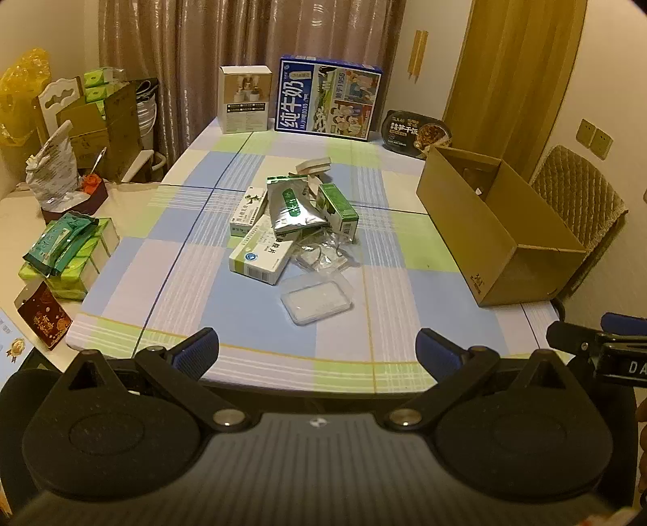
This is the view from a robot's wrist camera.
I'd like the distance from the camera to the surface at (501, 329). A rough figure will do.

40 cm, roughly.

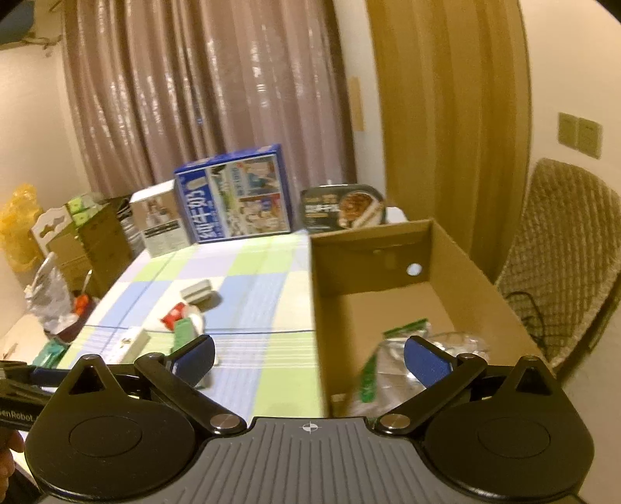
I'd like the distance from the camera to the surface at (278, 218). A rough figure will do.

74 cm, roughly.

